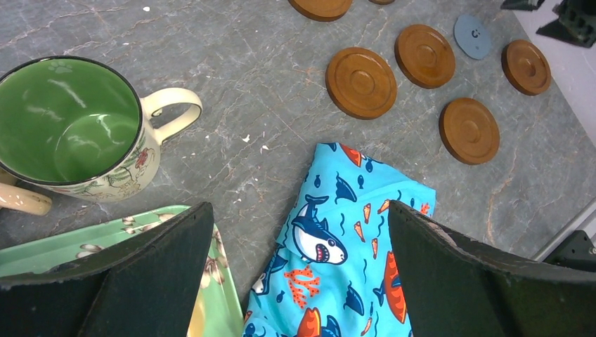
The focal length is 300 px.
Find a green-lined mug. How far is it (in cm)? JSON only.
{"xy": [81, 140], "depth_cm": 31.1}
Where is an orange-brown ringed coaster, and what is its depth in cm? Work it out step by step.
Pixel: (360, 82)
Edge pixels: (334, 56), (387, 110)
Size in the image = √((387 − 334)² + (110 − 56)²) = 76 px
Real size ≈ 10.8 cm
Depth = focal length × real size ÷ size in the image = 300 × 10.8 ÷ 76 = 42.6 cm
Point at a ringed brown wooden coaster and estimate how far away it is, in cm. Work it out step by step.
Pixel: (425, 56)
Edge pixels: (401, 33), (448, 80)
Size in the image = √((448 − 401)² + (80 − 33)²) = 66 px
Real size ≈ 10.8 cm
Depth = focal length × real size ÷ size in the image = 300 × 10.8 ÷ 66 = 49.1 cm
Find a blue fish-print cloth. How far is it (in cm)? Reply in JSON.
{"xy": [323, 295], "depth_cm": 32.9}
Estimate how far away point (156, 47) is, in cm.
36.4
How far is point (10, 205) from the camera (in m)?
0.233
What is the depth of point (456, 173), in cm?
46.0
